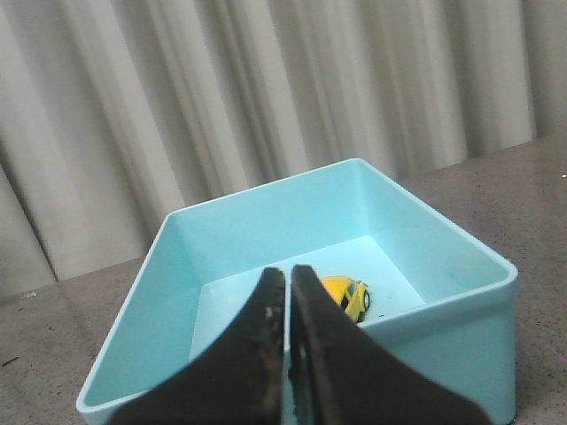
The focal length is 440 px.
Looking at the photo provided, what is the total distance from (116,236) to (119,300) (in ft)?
0.47

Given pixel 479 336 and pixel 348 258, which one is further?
pixel 348 258

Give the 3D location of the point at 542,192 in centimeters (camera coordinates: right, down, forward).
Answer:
(31.8, -0.3, 54.2)

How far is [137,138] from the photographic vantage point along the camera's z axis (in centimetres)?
66.3

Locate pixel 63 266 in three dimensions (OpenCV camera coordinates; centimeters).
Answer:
(-34.8, 11.3, 69.4)

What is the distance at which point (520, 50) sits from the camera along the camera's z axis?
0.67 meters

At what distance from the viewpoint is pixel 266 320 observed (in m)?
0.08

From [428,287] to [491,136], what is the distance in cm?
45.4

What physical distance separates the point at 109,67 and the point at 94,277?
314 mm

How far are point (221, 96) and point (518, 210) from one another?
42.8cm

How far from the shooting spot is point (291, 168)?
712 mm

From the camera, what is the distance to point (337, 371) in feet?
0.21

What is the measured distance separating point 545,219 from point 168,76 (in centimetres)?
54.0

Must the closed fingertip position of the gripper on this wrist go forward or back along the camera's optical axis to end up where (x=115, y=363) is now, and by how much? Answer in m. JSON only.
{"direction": "forward", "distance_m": 0.155}

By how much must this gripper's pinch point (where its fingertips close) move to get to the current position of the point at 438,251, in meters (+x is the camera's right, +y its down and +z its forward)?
(0.115, 0.009, 0.209)

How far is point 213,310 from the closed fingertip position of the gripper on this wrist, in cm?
37.9

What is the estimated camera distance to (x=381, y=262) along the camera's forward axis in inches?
18.63

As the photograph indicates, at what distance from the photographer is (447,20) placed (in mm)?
659

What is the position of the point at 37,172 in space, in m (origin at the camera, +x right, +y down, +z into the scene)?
(-0.362, -0.033, 0.648)

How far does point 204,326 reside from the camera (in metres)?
0.45

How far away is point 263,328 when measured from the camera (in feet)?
0.26

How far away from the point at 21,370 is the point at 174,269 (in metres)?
0.21

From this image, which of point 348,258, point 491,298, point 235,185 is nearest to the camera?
point 491,298

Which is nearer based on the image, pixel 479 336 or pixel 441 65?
pixel 479 336

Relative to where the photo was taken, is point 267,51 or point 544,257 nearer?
point 544,257

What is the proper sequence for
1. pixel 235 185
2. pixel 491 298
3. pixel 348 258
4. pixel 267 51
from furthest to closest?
pixel 235 185, pixel 267 51, pixel 348 258, pixel 491 298

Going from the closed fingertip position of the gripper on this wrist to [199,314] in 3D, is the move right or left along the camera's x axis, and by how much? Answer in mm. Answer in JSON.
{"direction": "left", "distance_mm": 91}
